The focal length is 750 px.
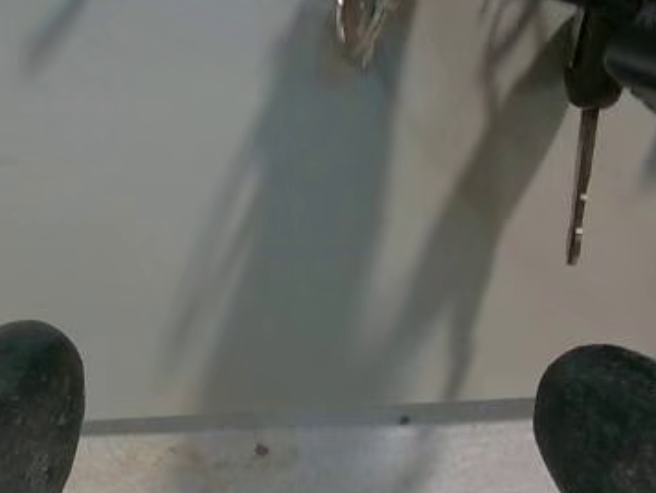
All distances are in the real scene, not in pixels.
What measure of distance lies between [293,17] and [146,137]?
51 millimetres

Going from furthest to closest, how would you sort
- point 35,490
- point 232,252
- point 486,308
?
1. point 486,308
2. point 232,252
3. point 35,490

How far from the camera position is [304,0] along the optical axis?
0.207 meters

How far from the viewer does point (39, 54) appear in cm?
19.4

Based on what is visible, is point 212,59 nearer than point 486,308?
Yes

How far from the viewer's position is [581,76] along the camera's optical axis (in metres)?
0.210

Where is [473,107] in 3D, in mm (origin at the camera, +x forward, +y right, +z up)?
(229, 42, 40)

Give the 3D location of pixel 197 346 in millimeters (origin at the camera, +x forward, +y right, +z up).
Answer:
(232, -41, -31)

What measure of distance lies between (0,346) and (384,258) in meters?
0.161

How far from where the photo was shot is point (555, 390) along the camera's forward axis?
0.327ft

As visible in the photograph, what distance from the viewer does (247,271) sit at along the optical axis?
0.748 feet

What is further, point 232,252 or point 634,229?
point 634,229

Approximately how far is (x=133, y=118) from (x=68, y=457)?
130 mm

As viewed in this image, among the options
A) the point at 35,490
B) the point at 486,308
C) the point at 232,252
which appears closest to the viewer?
the point at 35,490

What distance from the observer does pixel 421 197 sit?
23.4 cm

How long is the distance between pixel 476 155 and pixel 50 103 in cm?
12.5

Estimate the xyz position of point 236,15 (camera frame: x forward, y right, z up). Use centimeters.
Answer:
(20.4, -2.5, 6.1)

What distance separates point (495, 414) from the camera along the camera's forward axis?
0.896 ft

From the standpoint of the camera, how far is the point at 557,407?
99mm

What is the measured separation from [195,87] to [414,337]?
0.108 m

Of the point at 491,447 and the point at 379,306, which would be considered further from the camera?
the point at 491,447

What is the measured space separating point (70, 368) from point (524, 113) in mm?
175

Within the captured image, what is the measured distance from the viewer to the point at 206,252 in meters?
0.223
